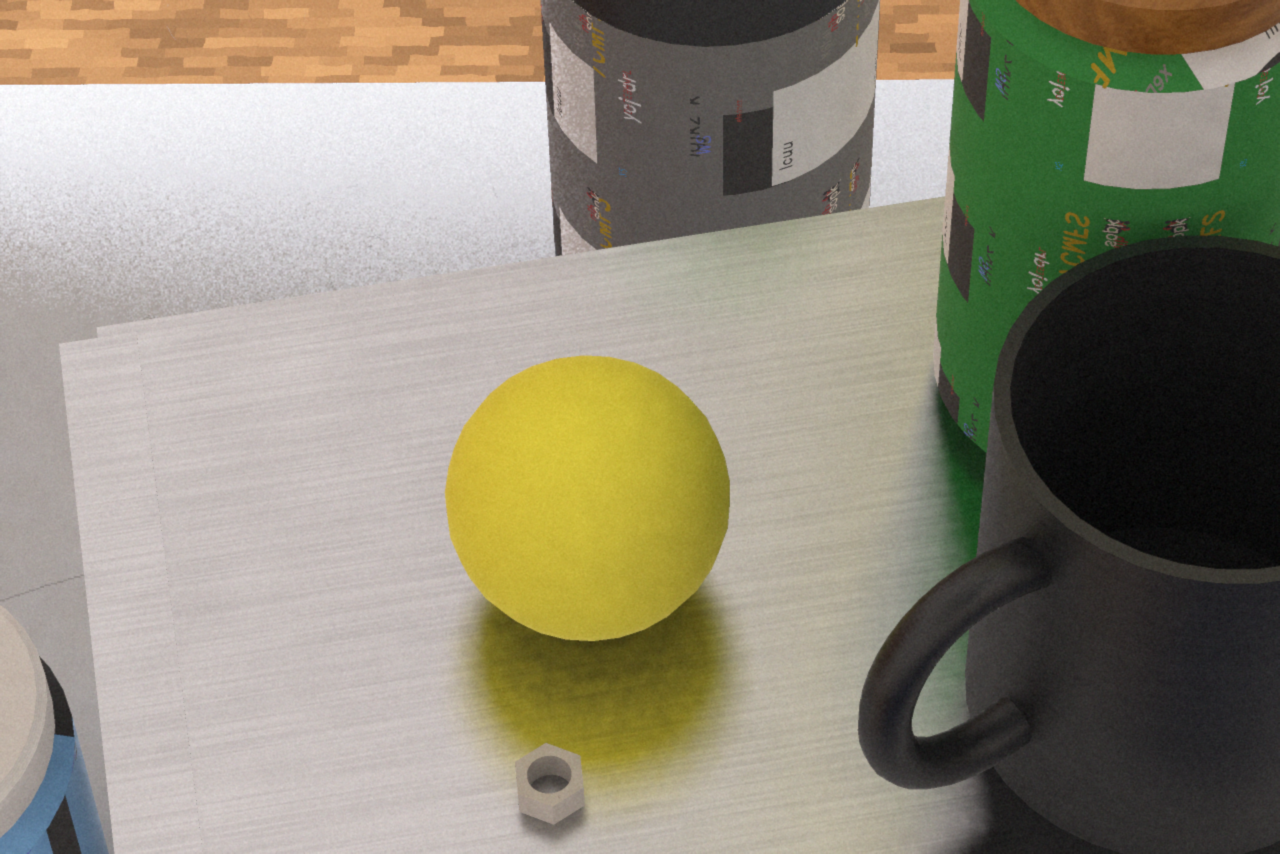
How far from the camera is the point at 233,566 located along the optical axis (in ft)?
2.298

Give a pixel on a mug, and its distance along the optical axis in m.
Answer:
[1090,621], 0.603 m

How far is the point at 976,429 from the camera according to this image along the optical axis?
70.6 cm

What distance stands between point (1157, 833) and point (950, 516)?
0.090 metres

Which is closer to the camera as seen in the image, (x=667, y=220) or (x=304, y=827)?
(x=304, y=827)

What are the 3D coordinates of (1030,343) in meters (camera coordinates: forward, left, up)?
(0.623, -0.072, 0.015)

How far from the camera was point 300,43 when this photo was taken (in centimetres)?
200.1

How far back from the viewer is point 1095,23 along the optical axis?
604 millimetres

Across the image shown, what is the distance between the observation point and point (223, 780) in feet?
2.190

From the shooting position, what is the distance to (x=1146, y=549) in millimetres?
694

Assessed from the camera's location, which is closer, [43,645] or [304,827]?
[304,827]

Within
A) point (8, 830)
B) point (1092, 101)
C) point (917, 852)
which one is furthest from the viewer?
point (8, 830)

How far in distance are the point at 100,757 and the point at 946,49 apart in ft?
3.889

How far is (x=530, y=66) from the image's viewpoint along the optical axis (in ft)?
6.516

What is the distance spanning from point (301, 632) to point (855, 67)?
253 mm

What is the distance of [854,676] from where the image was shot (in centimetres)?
68.0

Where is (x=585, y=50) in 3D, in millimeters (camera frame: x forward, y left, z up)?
(852, 14, 95)

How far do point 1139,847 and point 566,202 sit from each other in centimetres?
31.8
